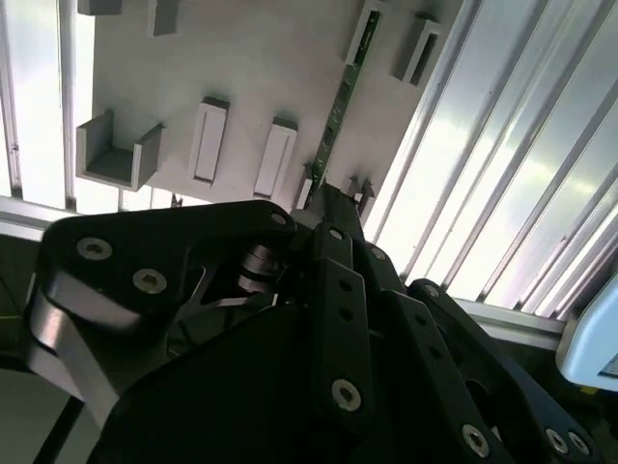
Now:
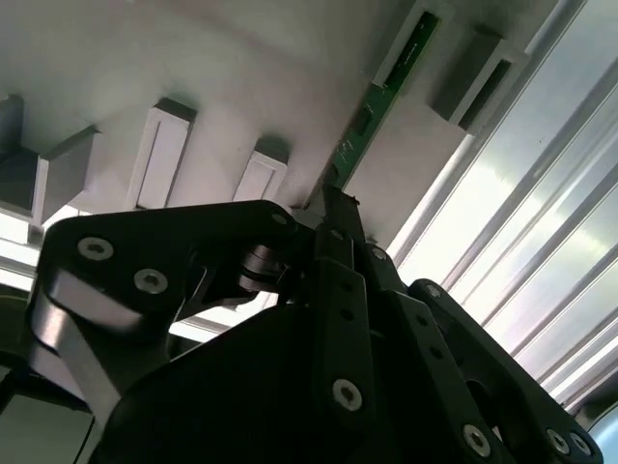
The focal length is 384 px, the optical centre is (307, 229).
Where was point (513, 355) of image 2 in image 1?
[502, 271]
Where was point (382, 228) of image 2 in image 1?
[374, 170]
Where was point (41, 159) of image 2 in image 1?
[136, 145]
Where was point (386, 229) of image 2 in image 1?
[377, 171]
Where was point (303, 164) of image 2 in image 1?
[308, 131]
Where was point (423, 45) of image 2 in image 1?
[374, 33]
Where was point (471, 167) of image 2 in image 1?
[434, 116]
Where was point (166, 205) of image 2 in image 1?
[215, 174]
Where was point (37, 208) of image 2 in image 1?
[134, 181]
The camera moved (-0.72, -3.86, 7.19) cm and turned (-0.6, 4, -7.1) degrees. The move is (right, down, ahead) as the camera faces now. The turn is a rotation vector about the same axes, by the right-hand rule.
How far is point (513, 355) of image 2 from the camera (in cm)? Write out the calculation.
In image 1: (502, 271)
Lens distortion: small
Without the rotation = (502, 271) rotated by (0.6, -4, 7.1) degrees = (463, 287)
Parallax in y = 287 - 355 = -68 px
Pixels from centre = 287 - 229 = 58 px
Depth = (focal length * move down - pixels from centre * move ahead) / parallax = (384 * (-3.86) - 58 * 7.19) / (-68) = (-1482.24 - 417.02) / (-68) = -1899.26 / (-68) = 27.9 cm
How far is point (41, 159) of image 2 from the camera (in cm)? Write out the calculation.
In image 1: (136, 145)
Lens distortion: small
Without the rotation = (136, 145) rotated by (0.6, -4, 7.1) degrees = (115, 115)
Parallax in x = 115 - 41 = 74 px
Pixels from centre = 115 - 307 = -192 px
Depth = (focal length * move right - pixels from centre * move ahead) / parallax = (384 * (-0.72) - (-192) * 7.19) / 74 = (-276.48 - (-1380.48)) / 74 = 1104 / 74 = 14.9 cm
